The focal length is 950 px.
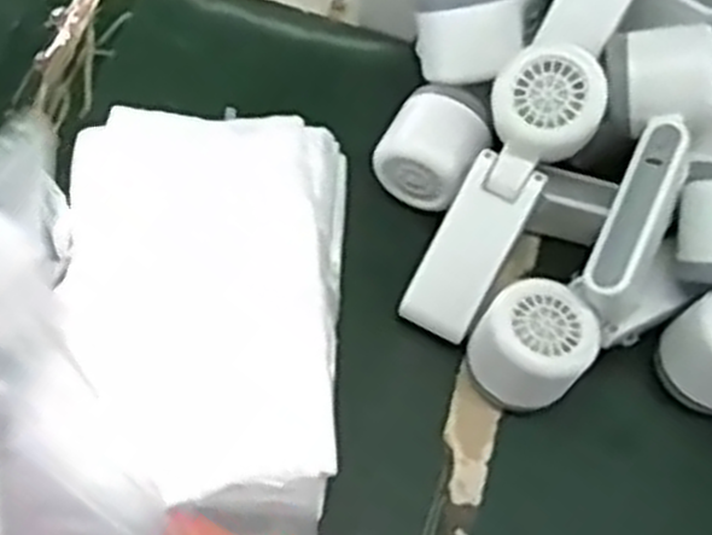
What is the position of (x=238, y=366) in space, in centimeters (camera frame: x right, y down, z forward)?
(-6.2, 5.2, 49.4)

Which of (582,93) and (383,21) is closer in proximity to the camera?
(582,93)

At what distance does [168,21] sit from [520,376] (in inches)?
13.01

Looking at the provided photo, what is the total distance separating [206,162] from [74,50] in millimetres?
160

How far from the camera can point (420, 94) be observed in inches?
22.79

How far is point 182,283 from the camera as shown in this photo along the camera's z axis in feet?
1.669

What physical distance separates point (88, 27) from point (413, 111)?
23.0 cm

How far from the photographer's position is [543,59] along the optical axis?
526 millimetres

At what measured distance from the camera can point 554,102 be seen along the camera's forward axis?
524 millimetres

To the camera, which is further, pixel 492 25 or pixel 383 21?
pixel 383 21

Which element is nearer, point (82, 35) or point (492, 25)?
point (492, 25)

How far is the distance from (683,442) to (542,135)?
0.597ft

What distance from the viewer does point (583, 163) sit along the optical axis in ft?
1.963

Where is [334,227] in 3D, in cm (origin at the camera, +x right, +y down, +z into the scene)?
(-1.3, -2.2, 55.0)

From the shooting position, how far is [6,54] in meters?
0.628

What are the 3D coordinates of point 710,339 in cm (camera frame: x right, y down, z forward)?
(18.0, 3.8, 52.2)

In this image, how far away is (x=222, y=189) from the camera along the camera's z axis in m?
0.533

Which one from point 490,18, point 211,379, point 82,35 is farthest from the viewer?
point 82,35

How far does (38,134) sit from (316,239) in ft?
0.731

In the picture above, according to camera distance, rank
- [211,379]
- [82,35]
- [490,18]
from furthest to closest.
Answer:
1. [82,35]
2. [490,18]
3. [211,379]

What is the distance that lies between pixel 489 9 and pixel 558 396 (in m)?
0.220

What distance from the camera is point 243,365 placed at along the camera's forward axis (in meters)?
0.494

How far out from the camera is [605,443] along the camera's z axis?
535mm
